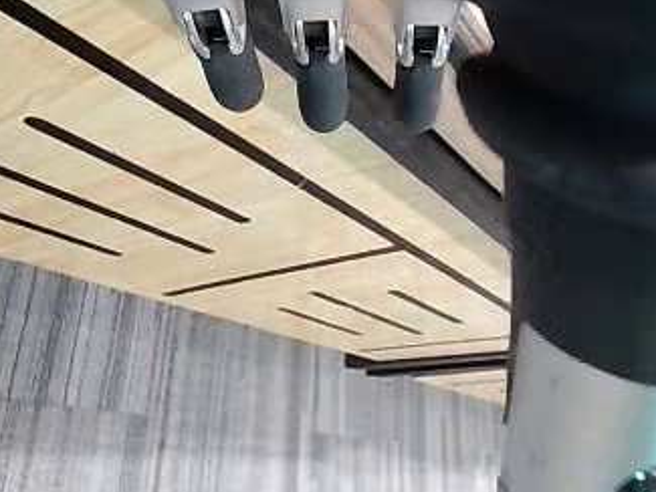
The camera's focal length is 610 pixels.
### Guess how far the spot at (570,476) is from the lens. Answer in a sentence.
Measured from the camera, the spot at (570,476) is 8.5 centimeters away.

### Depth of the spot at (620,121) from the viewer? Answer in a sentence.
Relative to the camera, the spot at (620,121) sits at a depth of 5.8 centimeters.

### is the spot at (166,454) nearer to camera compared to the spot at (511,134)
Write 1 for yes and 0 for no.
0

